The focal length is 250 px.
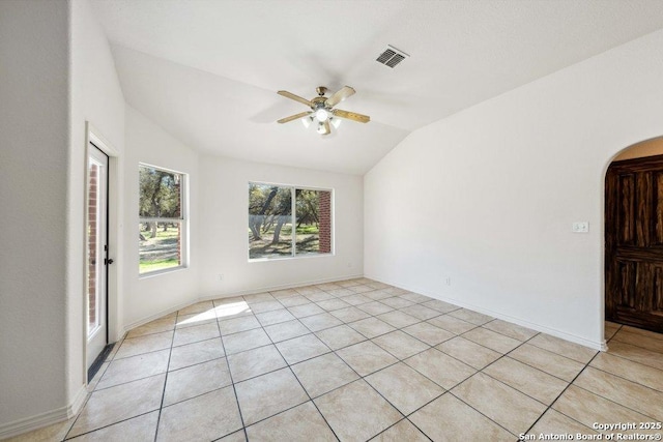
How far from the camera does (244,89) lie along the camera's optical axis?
3.17 m

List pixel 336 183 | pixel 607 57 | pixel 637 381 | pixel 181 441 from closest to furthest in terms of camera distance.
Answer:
pixel 181 441 → pixel 637 381 → pixel 607 57 → pixel 336 183

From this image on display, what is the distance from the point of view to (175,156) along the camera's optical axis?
3.87 metres

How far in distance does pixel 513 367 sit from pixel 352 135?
3938 mm

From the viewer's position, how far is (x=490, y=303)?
3.63 m

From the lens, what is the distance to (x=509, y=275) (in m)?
3.42

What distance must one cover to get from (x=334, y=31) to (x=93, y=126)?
236 centimetres

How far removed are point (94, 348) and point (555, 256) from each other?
5261mm

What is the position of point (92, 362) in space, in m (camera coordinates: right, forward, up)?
(-2.39, 2.46, -1.42)

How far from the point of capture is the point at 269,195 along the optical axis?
5180 mm

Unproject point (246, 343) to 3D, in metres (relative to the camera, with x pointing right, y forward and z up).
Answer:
(-1.01, 2.88, -1.44)

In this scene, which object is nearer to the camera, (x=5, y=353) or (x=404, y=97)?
(x=5, y=353)

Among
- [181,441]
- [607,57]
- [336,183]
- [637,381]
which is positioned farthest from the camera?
[336,183]

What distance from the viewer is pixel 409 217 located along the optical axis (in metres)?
4.91

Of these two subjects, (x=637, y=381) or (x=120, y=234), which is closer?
(x=637, y=381)

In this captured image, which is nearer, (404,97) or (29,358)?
(29,358)

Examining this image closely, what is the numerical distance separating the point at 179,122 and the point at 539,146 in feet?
16.0

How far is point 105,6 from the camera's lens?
2.09 metres

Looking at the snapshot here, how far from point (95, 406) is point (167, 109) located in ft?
10.8

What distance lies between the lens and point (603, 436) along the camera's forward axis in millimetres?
1591

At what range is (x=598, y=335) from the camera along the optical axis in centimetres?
267

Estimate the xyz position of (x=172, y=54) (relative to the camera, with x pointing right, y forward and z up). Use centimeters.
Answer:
(-168, 260, 177)

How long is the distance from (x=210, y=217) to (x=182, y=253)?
29.2 inches
